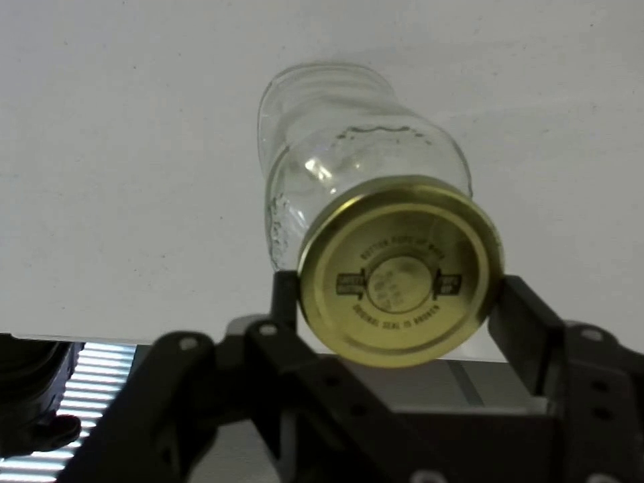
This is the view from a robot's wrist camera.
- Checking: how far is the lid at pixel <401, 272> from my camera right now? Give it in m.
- 0.157 meters
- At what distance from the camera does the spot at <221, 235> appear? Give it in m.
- 0.339 meters
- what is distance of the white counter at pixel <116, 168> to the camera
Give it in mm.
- 306 millimeters
